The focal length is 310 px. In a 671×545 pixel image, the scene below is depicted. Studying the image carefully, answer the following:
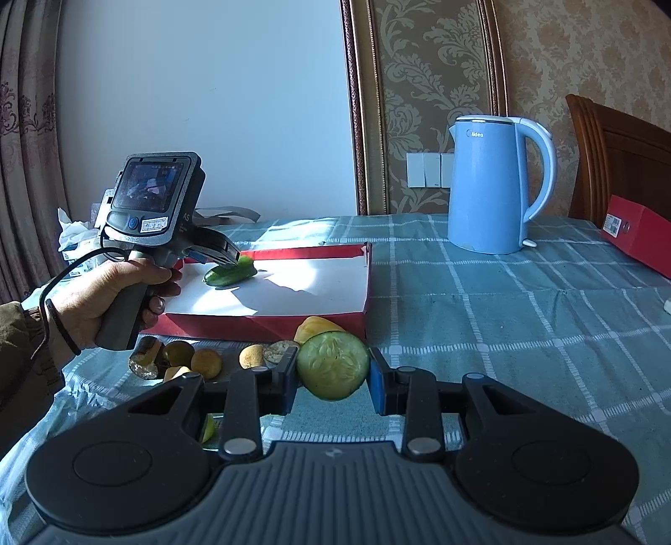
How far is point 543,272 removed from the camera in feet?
1.316

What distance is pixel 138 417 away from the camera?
0.191ft

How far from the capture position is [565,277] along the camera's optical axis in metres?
0.383

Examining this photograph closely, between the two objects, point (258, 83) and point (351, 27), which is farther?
point (258, 83)

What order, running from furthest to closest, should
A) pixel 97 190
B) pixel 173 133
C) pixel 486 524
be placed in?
pixel 97 190 → pixel 173 133 → pixel 486 524

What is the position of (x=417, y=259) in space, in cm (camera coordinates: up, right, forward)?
(3.0, 13.4, 48.2)

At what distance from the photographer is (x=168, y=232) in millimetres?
222

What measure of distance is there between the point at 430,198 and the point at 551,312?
0.523 meters

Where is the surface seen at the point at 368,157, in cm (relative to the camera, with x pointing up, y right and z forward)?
(30.4, 9.1, 73.8)

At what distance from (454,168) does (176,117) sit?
2.802 feet

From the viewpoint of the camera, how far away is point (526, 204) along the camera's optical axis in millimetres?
448

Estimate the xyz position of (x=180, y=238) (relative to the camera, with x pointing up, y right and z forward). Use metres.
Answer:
(0.034, -0.127, 0.240)

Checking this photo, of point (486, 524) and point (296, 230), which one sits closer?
point (486, 524)

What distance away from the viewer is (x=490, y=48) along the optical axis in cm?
56.3

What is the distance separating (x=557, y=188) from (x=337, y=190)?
674mm

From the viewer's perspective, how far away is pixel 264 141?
0.827 meters

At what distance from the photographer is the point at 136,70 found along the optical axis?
0.755 metres

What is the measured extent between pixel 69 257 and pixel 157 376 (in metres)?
0.552

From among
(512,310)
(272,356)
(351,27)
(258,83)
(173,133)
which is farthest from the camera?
(173,133)

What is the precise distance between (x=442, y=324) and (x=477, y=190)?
27.2 cm

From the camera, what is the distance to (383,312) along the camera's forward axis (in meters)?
0.357

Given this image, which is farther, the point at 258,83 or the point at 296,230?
the point at 258,83

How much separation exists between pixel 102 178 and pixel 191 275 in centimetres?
89.4
